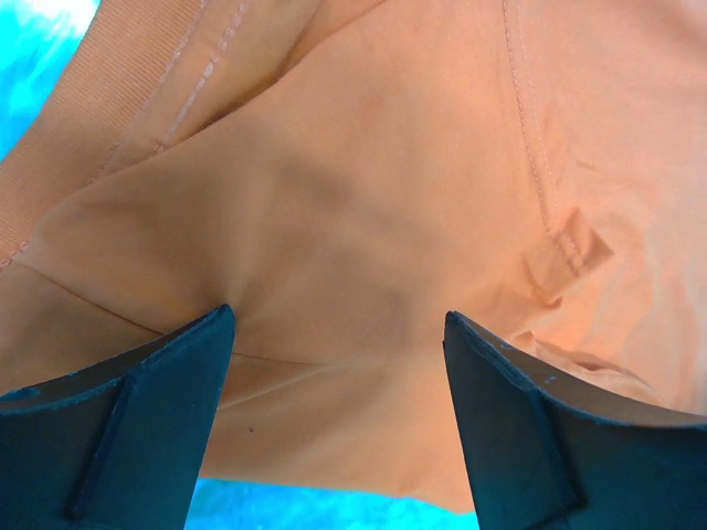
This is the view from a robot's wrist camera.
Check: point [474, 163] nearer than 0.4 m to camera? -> Yes
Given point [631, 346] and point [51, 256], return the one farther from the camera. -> Point [631, 346], I'd say.
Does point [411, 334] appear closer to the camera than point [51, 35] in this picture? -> No
